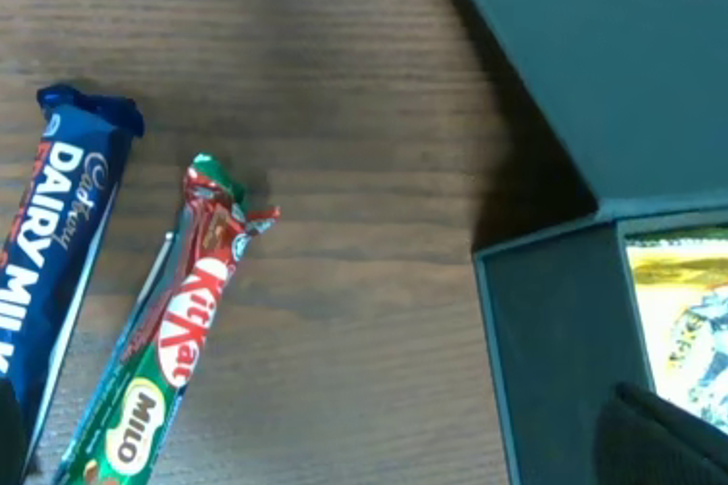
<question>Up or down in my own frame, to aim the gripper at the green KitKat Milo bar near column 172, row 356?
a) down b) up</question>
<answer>a</answer>
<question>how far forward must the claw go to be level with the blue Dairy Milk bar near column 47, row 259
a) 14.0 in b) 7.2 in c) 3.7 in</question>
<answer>c</answer>
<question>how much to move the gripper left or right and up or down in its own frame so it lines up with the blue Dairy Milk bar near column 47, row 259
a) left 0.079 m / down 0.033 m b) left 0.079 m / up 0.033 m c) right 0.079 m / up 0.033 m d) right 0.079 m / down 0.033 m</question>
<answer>a</answer>
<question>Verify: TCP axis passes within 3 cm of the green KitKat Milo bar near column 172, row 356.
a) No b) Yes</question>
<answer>a</answer>
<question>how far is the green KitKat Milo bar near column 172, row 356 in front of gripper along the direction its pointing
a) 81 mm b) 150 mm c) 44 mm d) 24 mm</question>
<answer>a</answer>
